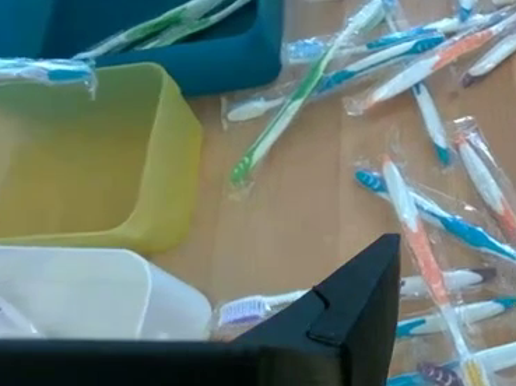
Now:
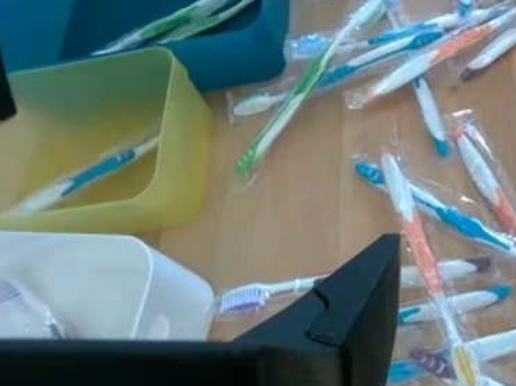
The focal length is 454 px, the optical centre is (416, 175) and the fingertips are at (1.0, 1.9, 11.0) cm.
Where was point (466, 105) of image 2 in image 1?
[467, 112]
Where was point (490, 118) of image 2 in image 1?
[491, 125]
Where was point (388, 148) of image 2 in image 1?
[389, 156]
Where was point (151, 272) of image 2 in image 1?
[150, 285]
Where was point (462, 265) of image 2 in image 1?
[467, 275]
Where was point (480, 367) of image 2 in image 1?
[489, 379]
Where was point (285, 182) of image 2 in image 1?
[283, 190]
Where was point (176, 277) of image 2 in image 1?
[171, 290]
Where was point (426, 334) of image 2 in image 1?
[433, 346]
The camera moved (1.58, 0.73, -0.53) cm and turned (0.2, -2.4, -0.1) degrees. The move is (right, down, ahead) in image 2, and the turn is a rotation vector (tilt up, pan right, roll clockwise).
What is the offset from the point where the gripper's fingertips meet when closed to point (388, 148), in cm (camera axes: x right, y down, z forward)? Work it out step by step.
Match in image 1: (389, 156)
Lens distortion: small
With the camera's turn undone = (389, 156) rotated by (-0.2, 2.4, 0.1) degrees = (408, 158)
Disparity in x = 408 - 388 = 20 px
Pixels from centre = 408 - 416 = -8 px
Depth = (focal length * move right - pixels from centre * move ahead) / disparity = (454 * 1.58 - (-8) * (-0.53)) / 20 = (717.32 - 4.24) / 20 = 713.08 / 20 = 35.7 cm
Right of the camera = (x - centre x) * depth / focal length = (388 - 416) * 35.7 / 454 = -2.2 cm
Down from the camera = (y - centre y) * depth / focal length = (148 - 175) * 35.7 / 454 = -2.1 cm
Offset = (right, down, depth) - fingertips = (-2.2, -2.1, 35.7) - (1.0, 1.9, 11.0) = (-3.2, -4.0, 24.7) cm
Between the fingers? no
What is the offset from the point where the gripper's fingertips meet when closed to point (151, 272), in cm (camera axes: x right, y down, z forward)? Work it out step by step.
Match in image 1: (150, 285)
Lens distortion: small
With the camera's turn undone = (150, 285) rotated by (-0.2, 2.4, 0.1) degrees = (175, 284)
Disparity in x = 175 - 151 = 24 px
Pixels from centre = 175 - 416 = -241 px
Depth = (focal length * move right - pixels from centre * move ahead) / disparity = (454 * 1.58 - (-241) * (-0.53)) / 24 = (717.32 - 127.73) / 24 = 589.59 / 24 = 24.6 cm
Right of the camera = (x - centre x) * depth / focal length = (151 - 416) * 24.6 / 454 = -14.4 cm
Down from the camera = (y - centre y) * depth / focal length = (272 - 175) * 24.6 / 454 = 5.3 cm
Offset = (right, down, depth) - fingertips = (-14.4, 5.3, 24.6) - (1.0, 1.9, 11.0) = (-15.4, 3.4, 13.6) cm
Between the fingers? no
